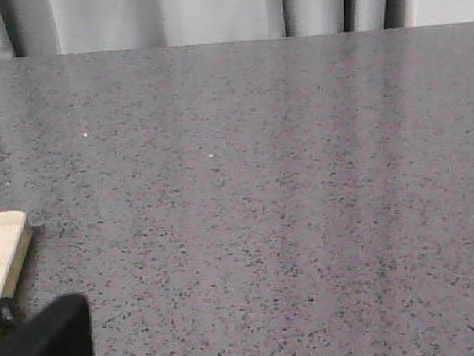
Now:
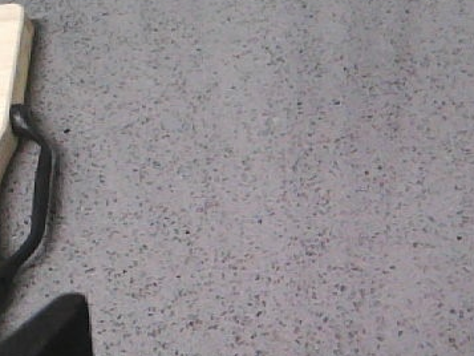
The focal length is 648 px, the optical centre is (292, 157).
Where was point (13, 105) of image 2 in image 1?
[3, 298]
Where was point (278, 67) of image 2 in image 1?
[256, 268]
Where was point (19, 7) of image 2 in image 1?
[21, 213]
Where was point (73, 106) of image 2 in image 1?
hidden
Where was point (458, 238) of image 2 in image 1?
out of view
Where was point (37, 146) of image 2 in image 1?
hidden
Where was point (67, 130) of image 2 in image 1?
hidden
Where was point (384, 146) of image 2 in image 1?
[356, 340]
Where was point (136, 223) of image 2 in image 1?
out of view
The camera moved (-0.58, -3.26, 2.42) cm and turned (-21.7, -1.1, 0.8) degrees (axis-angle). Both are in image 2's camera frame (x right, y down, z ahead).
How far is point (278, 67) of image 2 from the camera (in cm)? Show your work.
Match in image 1: (256, 268)
Lens distortion: small
Without the rotation = (256, 268) rotated by (21.7, 1.1, -0.8) degrees = (268, 20)
Disparity in y = 20 - 67 = -47 px
Pixels from centre = 20 - 157 = -137 px
Depth = (focal length × move down - pixels from centre × move ahead) / disparity = (648 × (-3.26) - (-137) × 2.42) / (-47) = (-2112.48 - (-331.54)) / (-47) = -1780.94 / (-47) = 37.9 cm
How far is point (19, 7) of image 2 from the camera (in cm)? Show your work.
Match in image 1: (21, 213)
Lens distortion: small
Without the rotation = (21, 213) rotated by (21.7, 1.1, -0.8) degrees = (24, -34)
Disparity in y = -34 - 7 = -41 px
Pixels from centre = -34 - 157 = -191 px
Depth = (focal length × move down - pixels from centre × move ahead) / disparity = (648 × (-3.26) - (-191) × 2.42) / (-41) = (-2112.48 - (-462.22)) / (-41) = -1650.26 / (-41) = 40.3 cm
